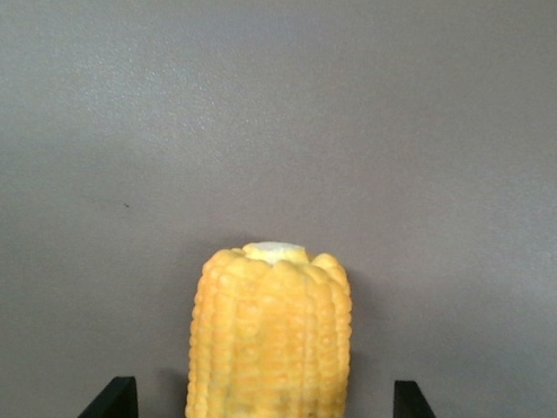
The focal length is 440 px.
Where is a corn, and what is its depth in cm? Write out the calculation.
Position in the image: (271, 313)
Edges: (190, 369), (347, 375)
Size in the image = √((347 - 190)² + (375 - 369)²) = 157 px
Physical size ≈ 4.9 cm
Distance = focal length · physical size / size in the image = 440 · 4.9 / 157 = 13.7 cm
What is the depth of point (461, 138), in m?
0.162
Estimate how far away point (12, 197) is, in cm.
16.7
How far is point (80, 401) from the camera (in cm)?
17.0
